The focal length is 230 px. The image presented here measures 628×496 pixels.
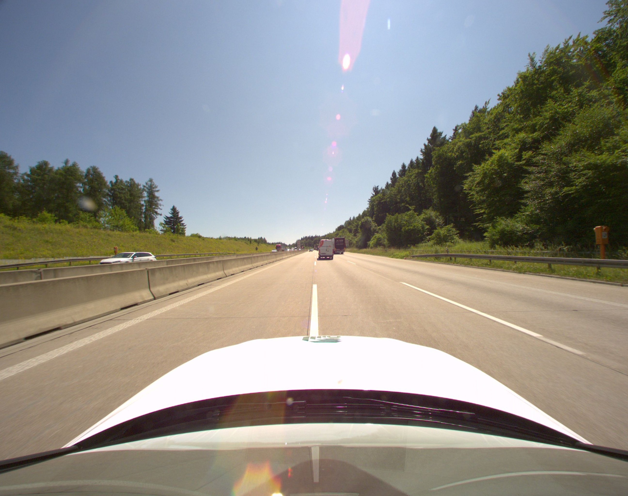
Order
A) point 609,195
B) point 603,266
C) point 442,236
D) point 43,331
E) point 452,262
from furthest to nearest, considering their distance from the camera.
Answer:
point 442,236 > point 452,262 > point 609,195 > point 603,266 > point 43,331

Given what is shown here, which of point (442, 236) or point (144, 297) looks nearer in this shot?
point (144, 297)

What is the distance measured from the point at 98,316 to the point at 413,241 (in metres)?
38.4

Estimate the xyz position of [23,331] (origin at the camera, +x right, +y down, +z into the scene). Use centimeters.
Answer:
(-524, 150, 418)

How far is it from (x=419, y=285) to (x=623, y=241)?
12667 mm

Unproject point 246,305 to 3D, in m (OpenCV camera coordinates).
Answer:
(-1.96, 1.58, 6.42)

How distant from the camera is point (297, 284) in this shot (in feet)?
32.3

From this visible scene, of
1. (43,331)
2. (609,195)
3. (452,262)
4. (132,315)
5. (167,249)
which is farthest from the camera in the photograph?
(167,249)

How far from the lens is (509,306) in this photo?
18.8 ft

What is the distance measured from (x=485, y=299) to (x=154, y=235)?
59.7 metres

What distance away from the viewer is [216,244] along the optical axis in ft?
252

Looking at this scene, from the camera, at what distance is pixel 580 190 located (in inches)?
496

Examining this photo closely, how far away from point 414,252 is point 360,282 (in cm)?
2178

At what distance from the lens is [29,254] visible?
24319 millimetres

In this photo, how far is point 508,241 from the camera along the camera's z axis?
1897cm

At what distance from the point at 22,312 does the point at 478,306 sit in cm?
938

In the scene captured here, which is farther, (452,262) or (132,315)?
(452,262)

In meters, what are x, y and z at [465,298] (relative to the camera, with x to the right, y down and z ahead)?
(4.14, 1.45, 6.61)

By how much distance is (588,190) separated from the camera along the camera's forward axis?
12388 millimetres

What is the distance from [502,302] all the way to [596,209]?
1281 cm

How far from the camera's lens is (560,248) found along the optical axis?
1392 cm

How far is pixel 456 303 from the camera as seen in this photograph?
6.04 m

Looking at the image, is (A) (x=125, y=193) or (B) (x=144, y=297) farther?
(A) (x=125, y=193)
